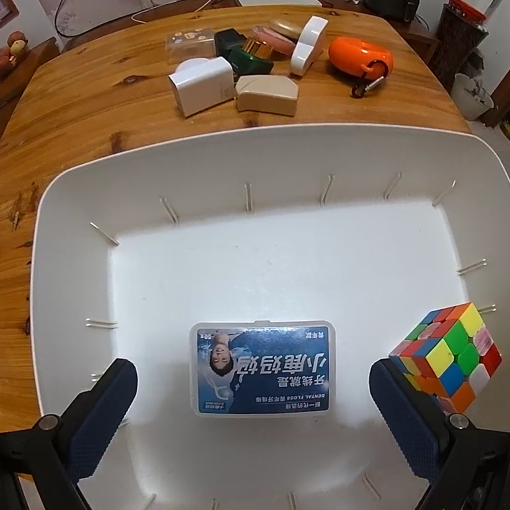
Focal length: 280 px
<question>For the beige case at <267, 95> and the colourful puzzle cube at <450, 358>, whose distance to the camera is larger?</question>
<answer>the beige case</answer>
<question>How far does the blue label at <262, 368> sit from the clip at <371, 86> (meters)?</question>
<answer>0.294 m</answer>
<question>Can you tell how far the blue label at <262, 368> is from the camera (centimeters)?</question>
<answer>15.7 cm</answer>
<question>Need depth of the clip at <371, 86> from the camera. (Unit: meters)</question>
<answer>0.228 m</answer>
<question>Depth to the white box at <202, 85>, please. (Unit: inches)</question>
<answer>8.1 in</answer>
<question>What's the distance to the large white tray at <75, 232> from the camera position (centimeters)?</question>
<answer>16.0 cm</answer>
